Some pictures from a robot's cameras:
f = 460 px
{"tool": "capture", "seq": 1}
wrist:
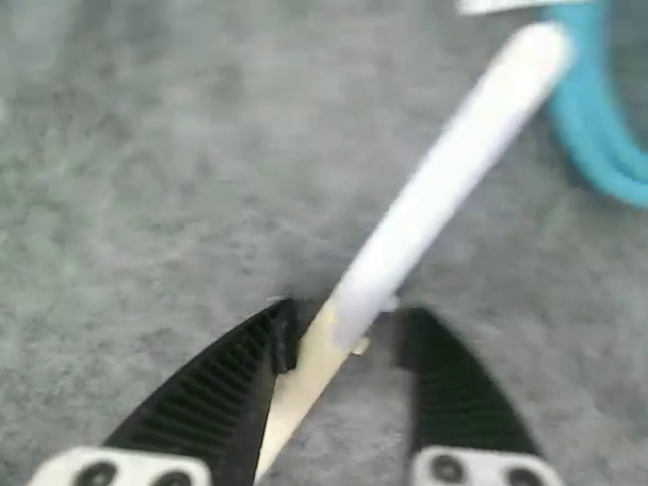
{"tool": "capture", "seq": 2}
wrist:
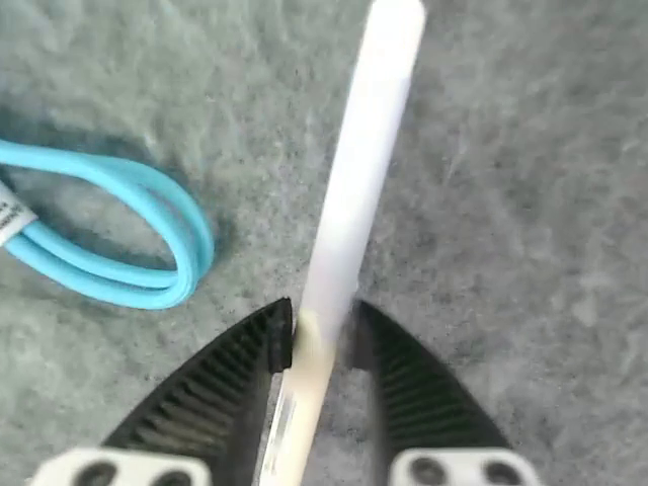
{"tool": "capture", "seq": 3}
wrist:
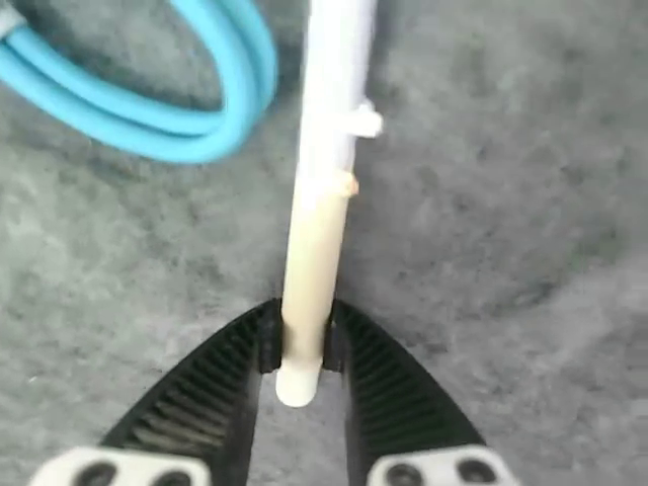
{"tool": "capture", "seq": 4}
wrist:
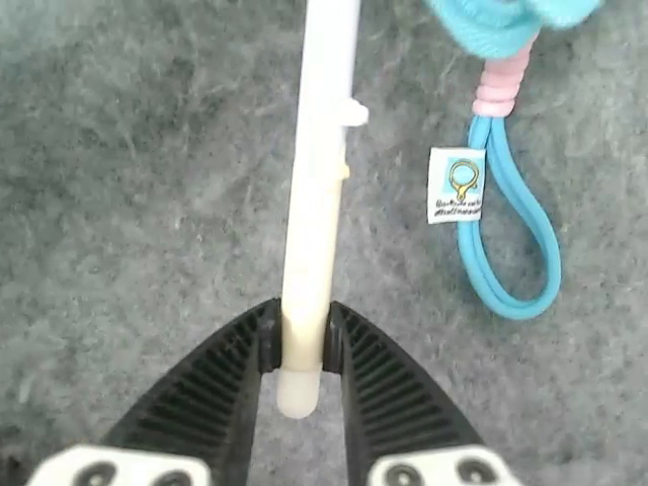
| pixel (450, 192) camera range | 19 centimeters |
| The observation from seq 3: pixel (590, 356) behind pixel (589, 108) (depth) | 3 centimeters |
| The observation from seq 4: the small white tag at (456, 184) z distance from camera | 19 centimeters |
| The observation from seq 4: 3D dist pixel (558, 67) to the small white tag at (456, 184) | 6 centimeters |
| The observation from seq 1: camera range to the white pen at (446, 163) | 9 centimeters |
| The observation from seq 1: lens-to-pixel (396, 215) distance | 10 centimeters |
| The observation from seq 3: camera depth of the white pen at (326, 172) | 9 centimeters |
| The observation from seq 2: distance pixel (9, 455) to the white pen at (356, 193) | 15 centimeters |
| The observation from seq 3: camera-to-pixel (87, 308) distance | 12 centimeters |
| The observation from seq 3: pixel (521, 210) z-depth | 11 centimeters |
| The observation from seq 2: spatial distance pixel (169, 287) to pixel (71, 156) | 4 centimeters |
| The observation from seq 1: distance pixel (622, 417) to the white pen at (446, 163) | 10 centimeters |
